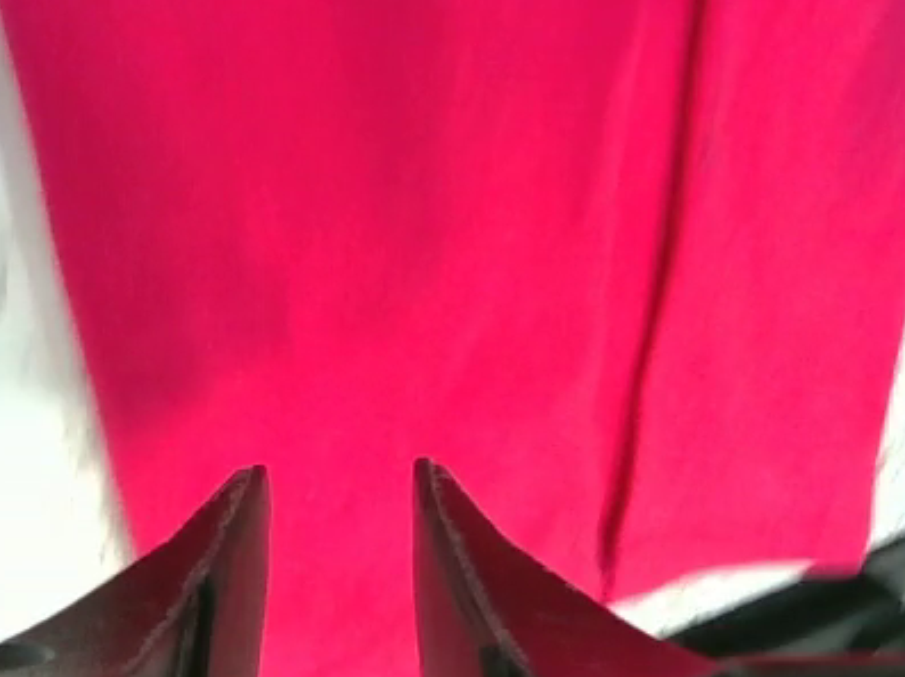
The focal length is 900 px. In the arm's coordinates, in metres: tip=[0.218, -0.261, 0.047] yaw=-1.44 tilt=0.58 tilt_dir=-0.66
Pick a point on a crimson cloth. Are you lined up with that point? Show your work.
Crimson cloth: at (511, 156)
Going straight down, the gripper lands at: (260, 394)
Offset right in the image ≈ 0.054 m
Offset up in the image ≈ 0.042 m
Image right, in the arm's axes = (cos(yaw), sin(yaw)) = (cos(-1.44), sin(-1.44)) = (0.130, -0.991)
Image up, in the arm's axes = (-sin(yaw), cos(yaw)) = (0.991, 0.130)
Move = offset right × image right + offset up × image up = 0.054 × (0.130, -0.991) + 0.042 × (0.991, 0.130) = (0.049, -0.048) m
Target = tip + move = (0.218, -0.261) + (0.049, -0.048) = (0.267, -0.309) m
Length of the move = √(0.049² + (-0.048)²) = 0.069 m
Lined up (within 0.02 m)? 0.069 ≥ 0.02, so no
